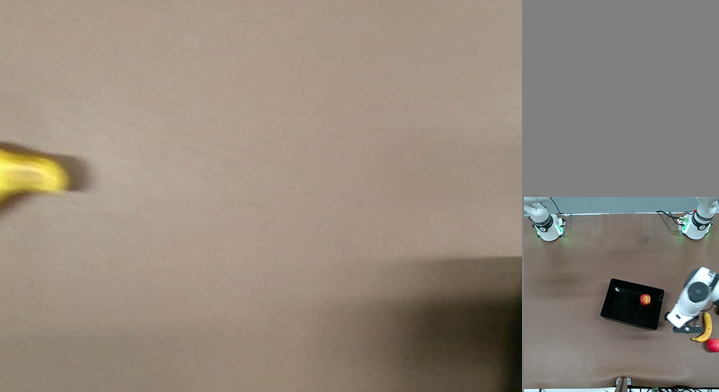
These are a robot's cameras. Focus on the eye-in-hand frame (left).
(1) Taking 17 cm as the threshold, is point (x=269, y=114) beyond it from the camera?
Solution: Yes
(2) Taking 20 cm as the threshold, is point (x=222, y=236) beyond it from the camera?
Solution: Yes
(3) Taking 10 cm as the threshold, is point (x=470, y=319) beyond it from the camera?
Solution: Yes
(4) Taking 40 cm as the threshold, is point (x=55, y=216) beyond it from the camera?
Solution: No
